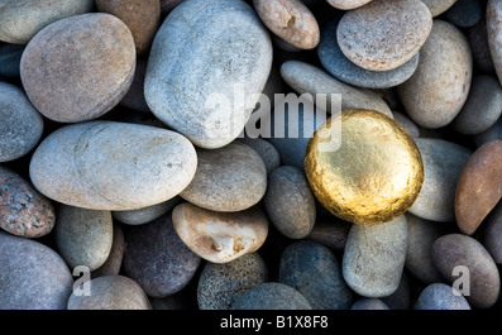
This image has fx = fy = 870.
1. Is the breadth of the golden stone at (364, 167) smaller than 15 centimeters?
yep
2. I'm curious how wide the oval flat stone at (118, 156) is. Round it.
approximately 4 centimeters
3. Estimate depth: the brown pebble at (483, 183). Round it.
approximately 46 centimeters
4. How long does the oval flat stone at (118, 156) measure from end to end? Round it.
approximately 8 centimeters
5. How far off is the golden stone at (364, 167) from whoever took this picture? Round it.
approximately 42 centimeters
